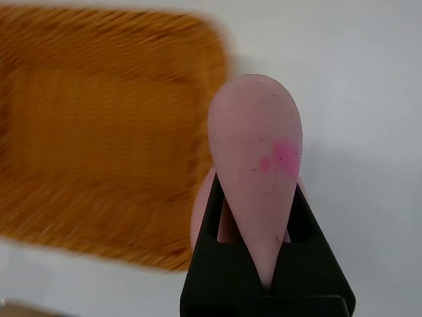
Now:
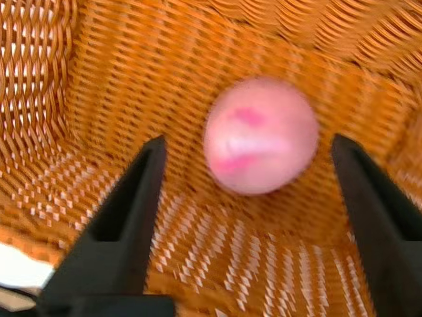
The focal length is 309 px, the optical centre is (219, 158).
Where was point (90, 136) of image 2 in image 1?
[32, 170]
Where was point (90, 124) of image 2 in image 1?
[31, 162]
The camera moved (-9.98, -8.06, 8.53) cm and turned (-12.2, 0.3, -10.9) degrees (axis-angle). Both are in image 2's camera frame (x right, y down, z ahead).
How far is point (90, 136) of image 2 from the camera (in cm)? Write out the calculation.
Match in image 1: (32, 170)
Lens distortion: small
Without the rotation = (32, 170) rotated by (12.2, -0.3, 10.9) degrees = (32, 67)
Parallax in y = 67 - 136 = -69 px
Pixels from centre = 67 - 158 = -91 px
Depth = (focal length * move down - pixels from centre * move ahead) / parallax = (309 * (-8.06) - (-91) * 8.53) / (-69) = (-2490.54 - (-776.23)) / (-69) = -1714.31 / (-69) = 24.8 cm
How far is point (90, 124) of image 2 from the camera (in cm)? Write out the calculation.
Match in image 1: (31, 162)
Lens distortion: small
Without the rotation = (31, 162) rotated by (12.2, -0.3, 10.9) degrees = (32, 58)
Parallax in y = 58 - 124 = -66 px
Pixels from centre = 58 - 158 = -100 px
Depth = (focal length * move down - pixels from centre * move ahead) / parallax = (309 * (-8.06) - (-100) * 8.53) / (-66) = (-2490.54 - (-853)) / (-66) = -1637.54 / (-66) = 24.8 cm
